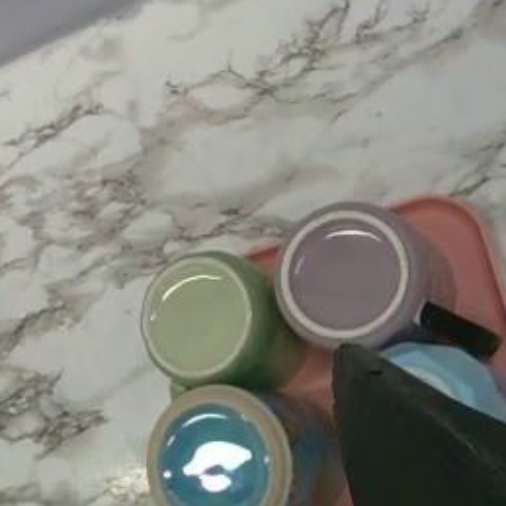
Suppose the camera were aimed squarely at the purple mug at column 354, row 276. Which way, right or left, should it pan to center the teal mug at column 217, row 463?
Left
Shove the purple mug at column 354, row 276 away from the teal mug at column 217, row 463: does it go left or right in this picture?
Right
